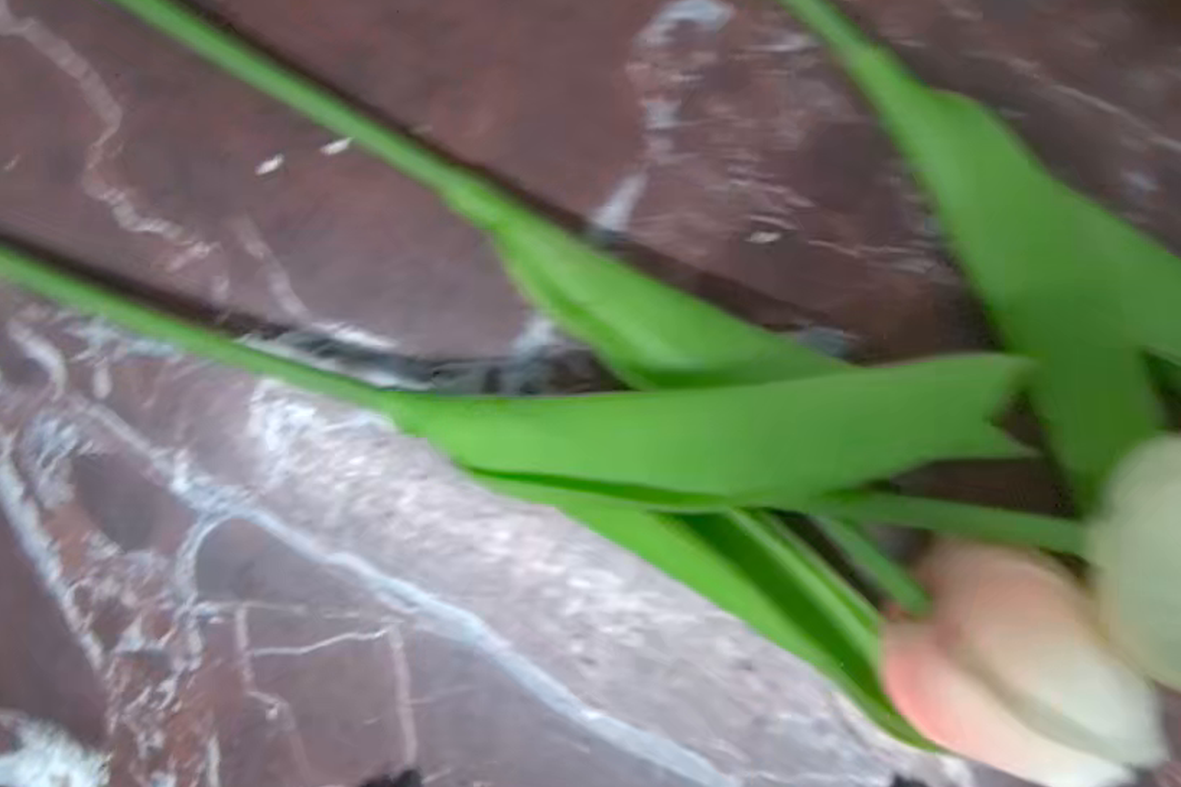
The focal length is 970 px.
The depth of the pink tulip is 15.3 cm.
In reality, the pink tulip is 4.2 cm wide.
